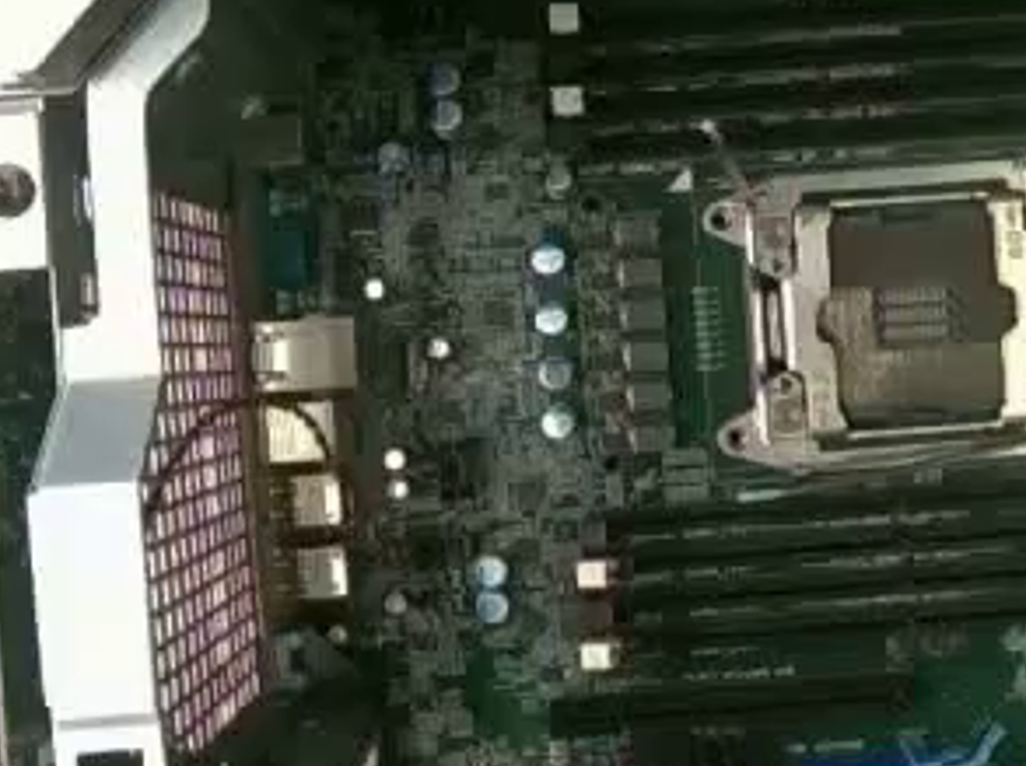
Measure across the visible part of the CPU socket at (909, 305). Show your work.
True size ≈ 7.2 cm
Edge pixels: (900, 170), (919, 453)
Size in the image = sqrt((919 - 900)^2 + (453 - 170)^2) = 284 px
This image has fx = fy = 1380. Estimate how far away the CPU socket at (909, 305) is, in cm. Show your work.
Depth = focal length * true size / size in the image = 1380 * 7.2 / 284 = 35.0 cm
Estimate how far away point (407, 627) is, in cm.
35.4
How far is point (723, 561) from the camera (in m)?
0.35
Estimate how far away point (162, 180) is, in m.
0.23
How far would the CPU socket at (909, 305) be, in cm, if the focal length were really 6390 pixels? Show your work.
Depth = focal length * true size / size in the image = 6390 * 7.2 / 284 = 162.0 cm
